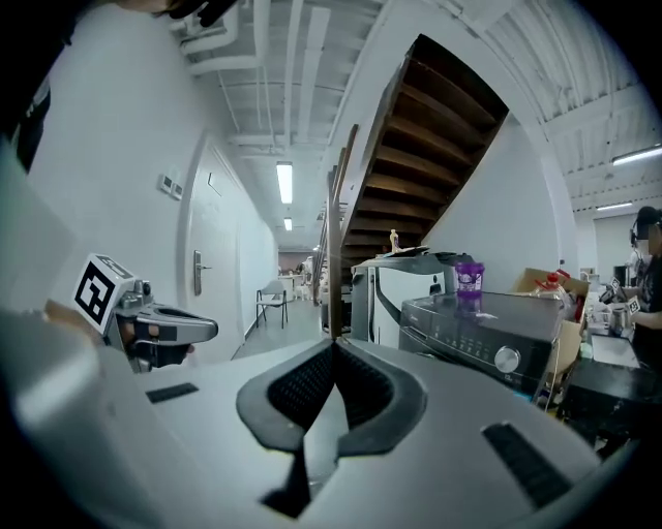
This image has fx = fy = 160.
viewer distance to pixel [355, 203]:
5.0 ft
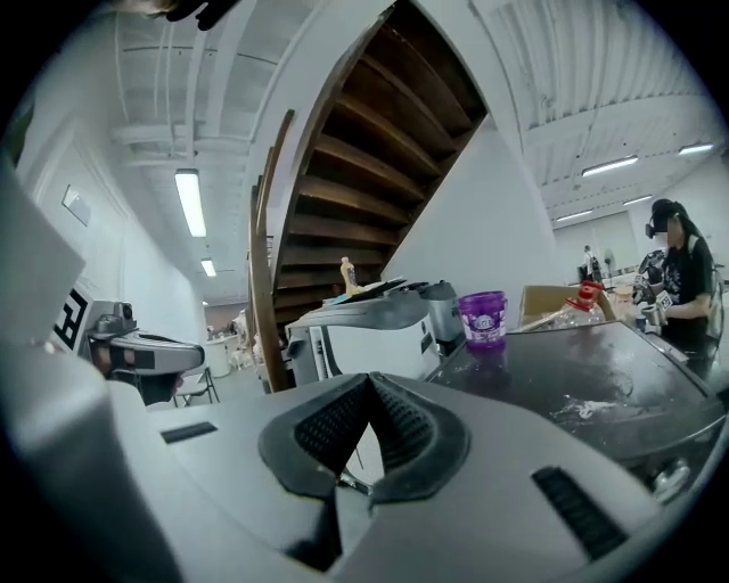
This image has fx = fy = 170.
viewer distance to the curved staircase at [376, 137]:
3.0 ft
